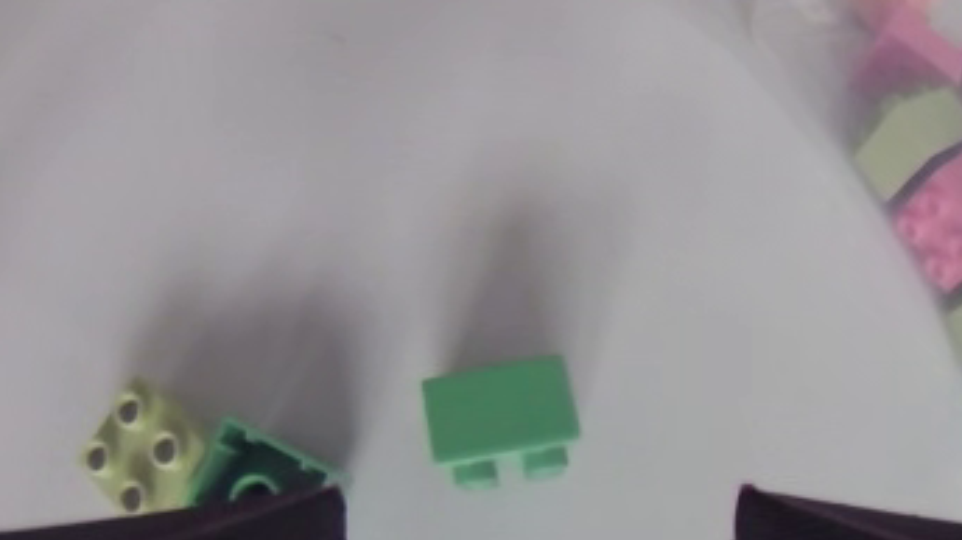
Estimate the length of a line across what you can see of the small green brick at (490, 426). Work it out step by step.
True span: about 3.1 cm
Opposite edges: (432, 436), (576, 412)
Apparent span = sqrt((576 - 432)^2 + (436 - 412)^2) = 146 px
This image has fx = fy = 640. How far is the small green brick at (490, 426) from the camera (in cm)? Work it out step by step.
Distance from the camera = focal length * true span / apparent span = 640 * 3.1 / 146 = 13.6 cm
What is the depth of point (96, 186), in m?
0.18
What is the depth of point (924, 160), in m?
0.16
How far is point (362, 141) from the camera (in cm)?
18.9
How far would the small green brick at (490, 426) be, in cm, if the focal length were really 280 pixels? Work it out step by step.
Distance from the camera = focal length * true span / apparent span = 280 * 3.1 / 146 = 5.9 cm
